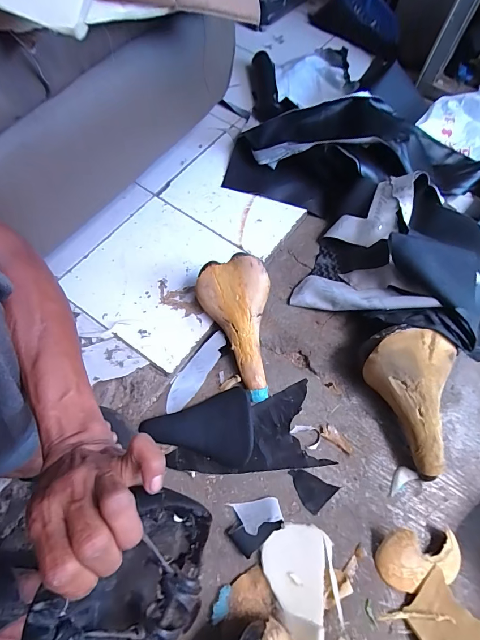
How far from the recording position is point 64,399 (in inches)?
12.53

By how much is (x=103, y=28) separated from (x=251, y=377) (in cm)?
52.9

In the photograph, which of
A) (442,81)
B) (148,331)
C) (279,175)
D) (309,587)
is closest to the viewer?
(309,587)

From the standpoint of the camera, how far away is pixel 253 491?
1.783 ft

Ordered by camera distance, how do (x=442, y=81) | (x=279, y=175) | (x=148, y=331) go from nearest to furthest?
(x=148, y=331), (x=279, y=175), (x=442, y=81)

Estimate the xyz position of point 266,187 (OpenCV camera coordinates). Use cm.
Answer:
(6.4, -31.7, 81.9)

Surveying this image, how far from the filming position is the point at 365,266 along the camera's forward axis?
0.708 meters

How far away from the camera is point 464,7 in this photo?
867 millimetres

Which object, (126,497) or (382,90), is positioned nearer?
(126,497)

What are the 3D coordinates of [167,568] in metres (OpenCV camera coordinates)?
(-0.055, 0.187, 0.261)

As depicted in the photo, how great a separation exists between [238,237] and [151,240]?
183mm

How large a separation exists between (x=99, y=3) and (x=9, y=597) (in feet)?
2.389

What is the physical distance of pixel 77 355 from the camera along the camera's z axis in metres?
0.351

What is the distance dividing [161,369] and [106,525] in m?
0.406

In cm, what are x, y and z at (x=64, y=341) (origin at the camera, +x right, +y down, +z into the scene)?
(-17.8, 2.1, 34.9)

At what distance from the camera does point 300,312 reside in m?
0.691

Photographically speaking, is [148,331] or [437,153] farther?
[437,153]

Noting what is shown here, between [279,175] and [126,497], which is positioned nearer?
[126,497]

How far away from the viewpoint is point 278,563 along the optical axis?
0.493m

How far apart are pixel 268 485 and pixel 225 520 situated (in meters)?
0.082

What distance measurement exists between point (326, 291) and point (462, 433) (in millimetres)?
337

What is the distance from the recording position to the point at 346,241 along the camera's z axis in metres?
0.729

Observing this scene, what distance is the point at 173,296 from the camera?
2.209 feet
